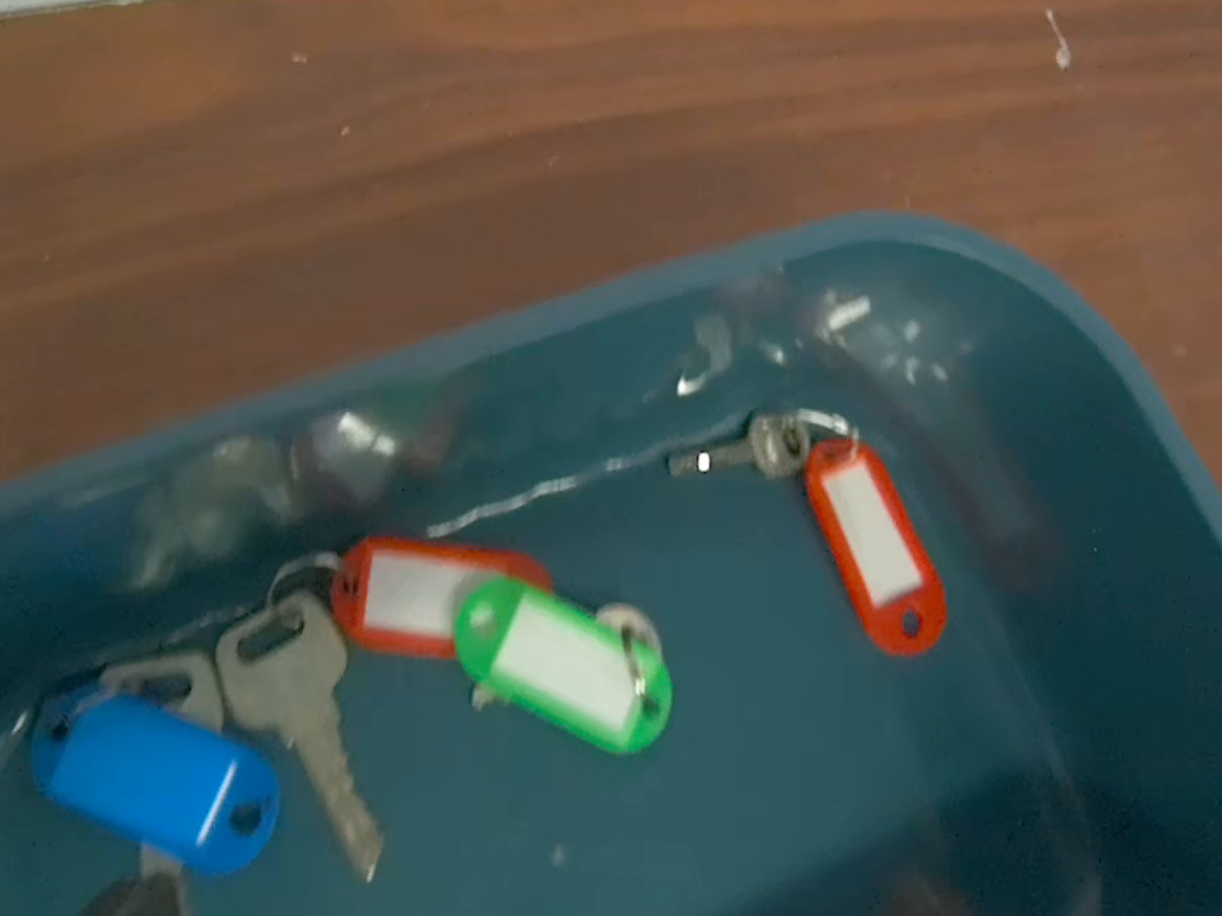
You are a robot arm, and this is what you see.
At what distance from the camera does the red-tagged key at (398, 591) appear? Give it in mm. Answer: About 201 mm.
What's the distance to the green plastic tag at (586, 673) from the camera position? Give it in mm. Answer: That's 197 mm.
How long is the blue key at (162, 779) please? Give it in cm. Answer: Estimated 4.9 cm.
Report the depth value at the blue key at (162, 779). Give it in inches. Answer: 7.1 in or so.
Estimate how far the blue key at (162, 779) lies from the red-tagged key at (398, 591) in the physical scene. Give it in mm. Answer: Around 55 mm.
